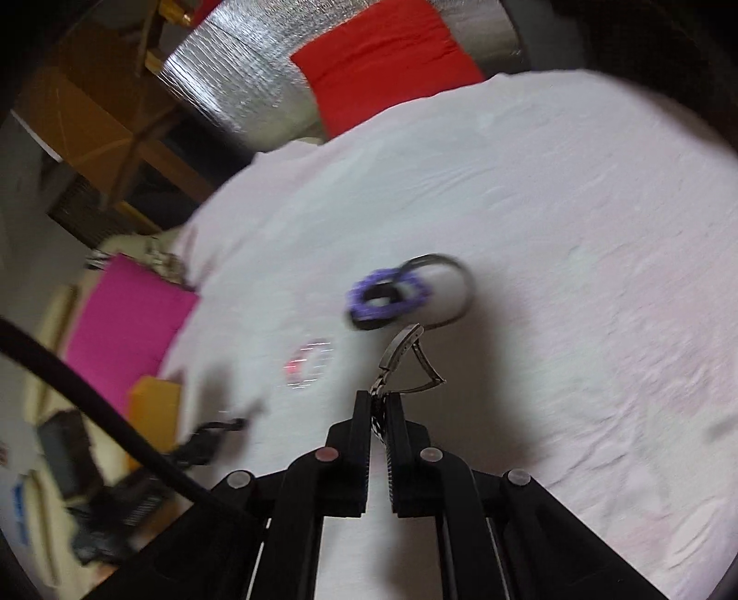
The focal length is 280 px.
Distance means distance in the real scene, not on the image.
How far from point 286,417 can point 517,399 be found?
191mm

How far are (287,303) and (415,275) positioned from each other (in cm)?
15.8

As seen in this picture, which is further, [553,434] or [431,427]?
[431,427]

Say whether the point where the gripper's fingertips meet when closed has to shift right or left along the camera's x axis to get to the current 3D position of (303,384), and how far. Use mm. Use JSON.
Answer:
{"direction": "left", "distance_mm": 64}

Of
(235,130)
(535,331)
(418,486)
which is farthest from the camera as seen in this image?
(235,130)

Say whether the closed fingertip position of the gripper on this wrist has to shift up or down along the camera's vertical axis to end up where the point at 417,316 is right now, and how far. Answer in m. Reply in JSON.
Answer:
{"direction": "up", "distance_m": 0.043}

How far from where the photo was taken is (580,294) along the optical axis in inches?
5.85

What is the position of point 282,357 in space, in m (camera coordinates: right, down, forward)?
(-0.092, 0.032, 0.275)

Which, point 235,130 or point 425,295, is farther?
point 235,130

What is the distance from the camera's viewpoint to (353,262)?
276 millimetres

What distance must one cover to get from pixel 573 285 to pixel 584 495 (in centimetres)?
13.0

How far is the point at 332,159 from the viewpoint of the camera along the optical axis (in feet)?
1.493

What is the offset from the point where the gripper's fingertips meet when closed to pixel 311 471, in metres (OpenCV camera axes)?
(-0.018, 0.003, -0.061)

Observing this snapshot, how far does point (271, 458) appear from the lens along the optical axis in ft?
0.742

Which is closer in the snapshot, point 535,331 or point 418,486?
point 418,486

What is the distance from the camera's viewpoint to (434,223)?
240 mm

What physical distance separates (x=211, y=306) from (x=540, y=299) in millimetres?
510

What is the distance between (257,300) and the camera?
1.176 ft

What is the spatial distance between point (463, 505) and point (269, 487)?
0.168 ft

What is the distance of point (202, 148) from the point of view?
2.381 ft

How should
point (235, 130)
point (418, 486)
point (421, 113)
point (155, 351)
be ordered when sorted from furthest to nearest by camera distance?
point (235, 130) > point (155, 351) > point (421, 113) > point (418, 486)

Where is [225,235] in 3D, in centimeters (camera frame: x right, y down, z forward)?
(-33.2, -20.0, 54.7)

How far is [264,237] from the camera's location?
0.459m

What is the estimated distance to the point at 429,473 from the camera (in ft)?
0.237

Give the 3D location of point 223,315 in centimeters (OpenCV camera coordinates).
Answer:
(-23.9, -1.5, 40.6)

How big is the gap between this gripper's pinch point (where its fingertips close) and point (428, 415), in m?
0.058

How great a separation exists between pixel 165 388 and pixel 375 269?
14.81 inches
